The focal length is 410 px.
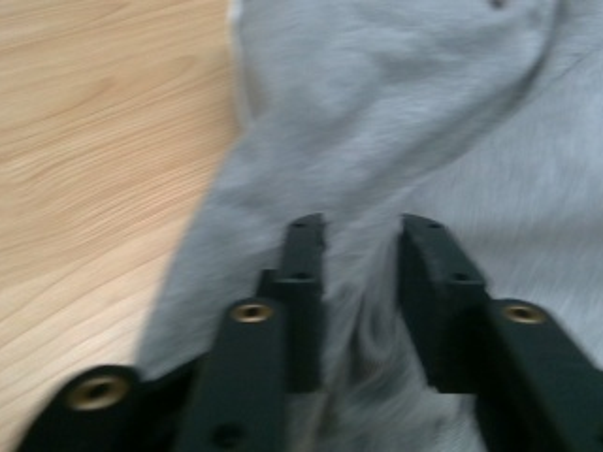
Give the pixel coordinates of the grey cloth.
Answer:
(509, 142)

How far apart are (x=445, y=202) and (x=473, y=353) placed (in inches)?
3.66

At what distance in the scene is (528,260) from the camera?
14.6 centimetres

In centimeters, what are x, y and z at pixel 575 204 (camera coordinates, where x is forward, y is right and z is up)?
(15.5, 10.8, 0.9)

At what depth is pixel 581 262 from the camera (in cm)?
14.9

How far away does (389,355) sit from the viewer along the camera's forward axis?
0.11 m

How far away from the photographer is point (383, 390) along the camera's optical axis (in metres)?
0.11

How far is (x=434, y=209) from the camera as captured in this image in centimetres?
15.4

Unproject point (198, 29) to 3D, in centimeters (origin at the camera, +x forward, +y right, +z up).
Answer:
(23.2, -5.7, 11.1)

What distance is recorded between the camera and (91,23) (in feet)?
0.76

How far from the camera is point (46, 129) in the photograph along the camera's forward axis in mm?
193

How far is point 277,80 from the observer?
16.2 centimetres

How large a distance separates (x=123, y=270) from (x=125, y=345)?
30 millimetres

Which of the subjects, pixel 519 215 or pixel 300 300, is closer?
pixel 300 300

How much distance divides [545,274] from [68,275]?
0.578ft

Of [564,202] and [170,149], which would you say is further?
[170,149]
